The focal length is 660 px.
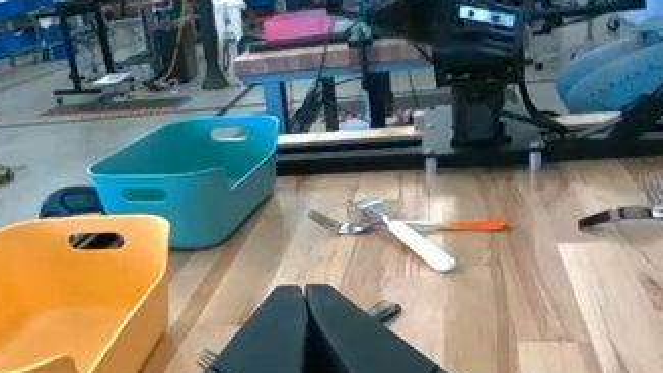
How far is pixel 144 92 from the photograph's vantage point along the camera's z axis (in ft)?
18.307

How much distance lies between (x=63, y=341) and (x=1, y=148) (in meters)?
4.779

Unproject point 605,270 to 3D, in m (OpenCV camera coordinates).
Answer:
(0.198, 0.062, 0.506)

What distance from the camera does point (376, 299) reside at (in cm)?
49.5

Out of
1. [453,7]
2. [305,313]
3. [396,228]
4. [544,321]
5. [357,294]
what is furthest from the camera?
[396,228]

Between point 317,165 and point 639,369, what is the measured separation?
1.503ft

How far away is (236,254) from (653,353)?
0.333m

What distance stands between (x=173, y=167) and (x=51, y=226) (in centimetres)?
26.9

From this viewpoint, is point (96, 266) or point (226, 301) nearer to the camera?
point (96, 266)

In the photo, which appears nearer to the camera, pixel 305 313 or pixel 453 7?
pixel 305 313

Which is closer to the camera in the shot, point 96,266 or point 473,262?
point 96,266

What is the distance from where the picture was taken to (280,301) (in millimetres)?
97

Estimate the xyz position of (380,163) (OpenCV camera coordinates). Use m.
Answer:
(0.053, -0.026, 0.773)

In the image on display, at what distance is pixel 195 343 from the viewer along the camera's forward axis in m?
0.455

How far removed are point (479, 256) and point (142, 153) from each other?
36.3cm

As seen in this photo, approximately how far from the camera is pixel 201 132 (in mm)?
740

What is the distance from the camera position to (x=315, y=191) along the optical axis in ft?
2.379

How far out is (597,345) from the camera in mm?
416

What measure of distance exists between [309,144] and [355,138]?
6.1 centimetres

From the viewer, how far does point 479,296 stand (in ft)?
1.585

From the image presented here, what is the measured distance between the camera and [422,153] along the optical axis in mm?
754

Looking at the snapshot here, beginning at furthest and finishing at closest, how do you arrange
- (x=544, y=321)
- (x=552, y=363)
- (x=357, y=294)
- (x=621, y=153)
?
(x=621, y=153)
(x=357, y=294)
(x=544, y=321)
(x=552, y=363)

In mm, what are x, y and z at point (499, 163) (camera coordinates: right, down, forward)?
(179, -25, 741)
